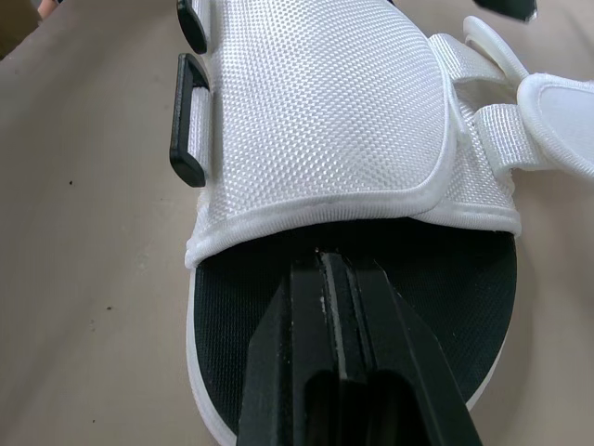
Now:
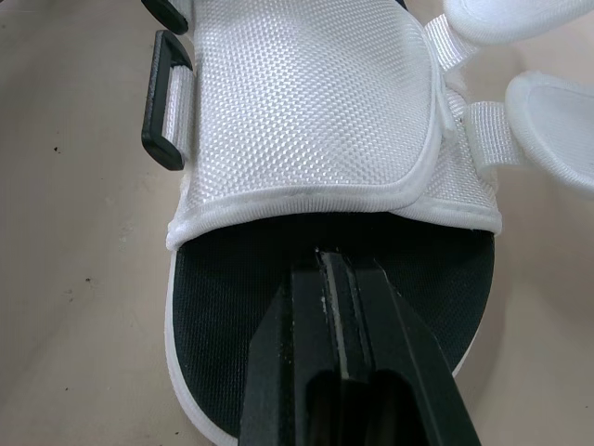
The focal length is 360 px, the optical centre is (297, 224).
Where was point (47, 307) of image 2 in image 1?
[70, 337]
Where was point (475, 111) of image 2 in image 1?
[487, 114]
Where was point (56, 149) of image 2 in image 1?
[71, 183]
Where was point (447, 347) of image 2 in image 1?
[478, 355]
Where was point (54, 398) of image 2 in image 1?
[79, 430]
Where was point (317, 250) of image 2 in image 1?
on the gripper
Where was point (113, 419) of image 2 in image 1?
out of view
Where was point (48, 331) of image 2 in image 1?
[71, 361]
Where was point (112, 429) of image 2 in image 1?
out of view
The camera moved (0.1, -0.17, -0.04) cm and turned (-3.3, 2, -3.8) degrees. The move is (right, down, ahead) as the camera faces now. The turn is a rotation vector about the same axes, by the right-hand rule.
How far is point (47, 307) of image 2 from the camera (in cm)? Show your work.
Match in image 1: (70, 337)
Lens distortion: small
With the camera's turn undone = (70, 337) rotated by (3.3, -2, 3.8) degrees = (49, 301)
Shift in y = 301 - 307 = -6 px, too small to triangulate
Depth by eye: about 11.5 cm
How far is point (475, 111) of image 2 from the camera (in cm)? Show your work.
Match in image 1: (487, 114)
Lens distortion: small
With the camera's turn undone = (487, 114) rotated by (3.3, -2, 3.8) degrees = (482, 106)
Shift in x = 482 - 475 = 7 px, too small to triangulate
Depth by eye: about 12.0 cm
